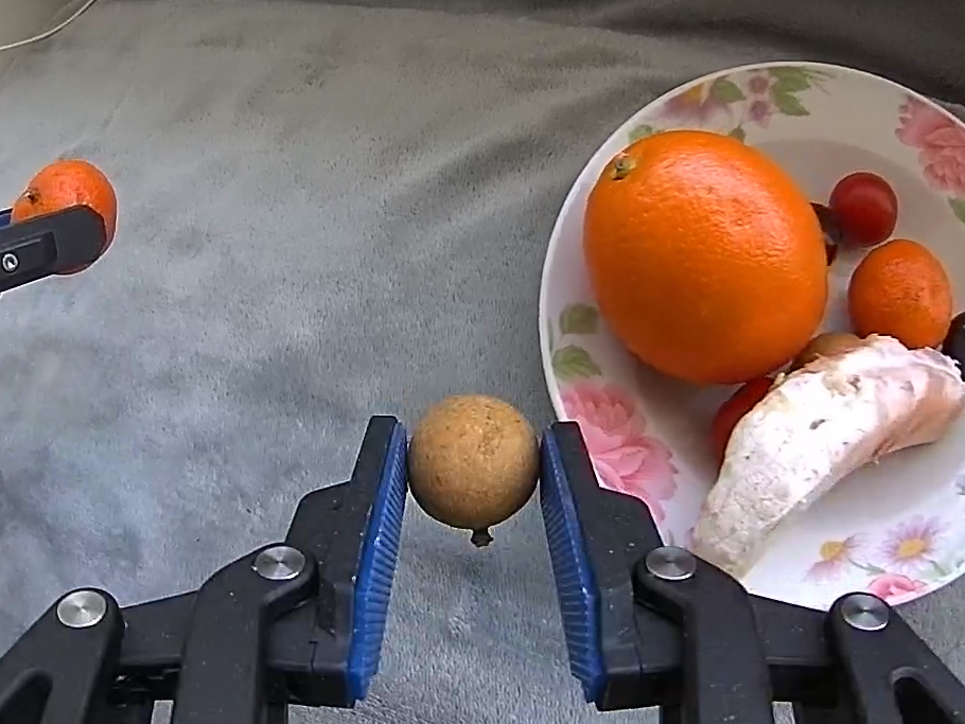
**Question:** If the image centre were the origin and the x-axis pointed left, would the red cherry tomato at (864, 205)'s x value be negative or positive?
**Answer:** negative

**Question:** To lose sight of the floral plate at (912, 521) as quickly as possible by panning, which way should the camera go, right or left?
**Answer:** left

